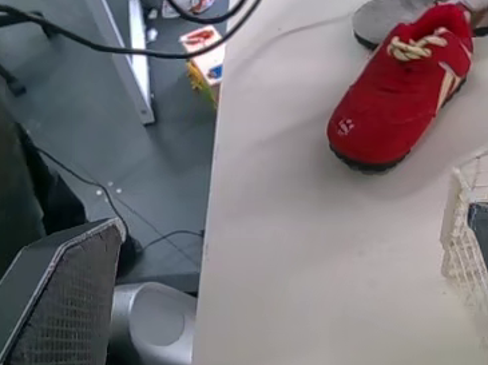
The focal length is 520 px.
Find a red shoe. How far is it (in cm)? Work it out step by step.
Position in the image: (417, 68)
Edge pixels: (345, 162), (463, 10)
Size in the image = sqrt((463 - 345)**2 + (162 - 10)**2) = 192 px
Actual size ~ 15.5 cm
Depth = focal length * actual size / size in the image = 520 * 15.5 / 192 = 42.0 cm
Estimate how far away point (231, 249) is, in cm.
39.4
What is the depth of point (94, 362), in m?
0.09
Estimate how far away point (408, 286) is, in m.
0.35
